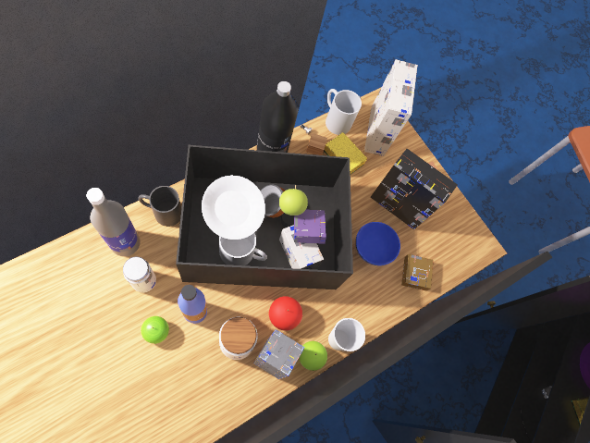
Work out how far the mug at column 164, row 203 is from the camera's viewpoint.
Close to 122.7 centimeters.
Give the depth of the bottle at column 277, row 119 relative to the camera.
The depth is 109.5 centimeters.
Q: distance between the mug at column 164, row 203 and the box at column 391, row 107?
Looks like 64.2 centimeters.
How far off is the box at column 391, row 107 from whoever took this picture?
118.2 centimeters.
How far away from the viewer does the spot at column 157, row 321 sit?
Somewhere near 106.6 centimeters.
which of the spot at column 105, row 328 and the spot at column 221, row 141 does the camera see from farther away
The spot at column 221, row 141 is farther.
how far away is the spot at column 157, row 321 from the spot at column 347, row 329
Estimated: 46.2 centimeters.
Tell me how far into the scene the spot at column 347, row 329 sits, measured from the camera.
Close to 115.1 centimeters.
